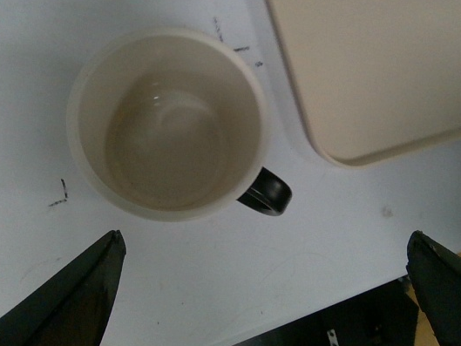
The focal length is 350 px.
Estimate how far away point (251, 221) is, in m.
0.26
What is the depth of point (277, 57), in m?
0.28
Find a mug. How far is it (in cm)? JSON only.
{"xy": [168, 122], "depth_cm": 25.0}
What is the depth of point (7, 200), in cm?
22.6
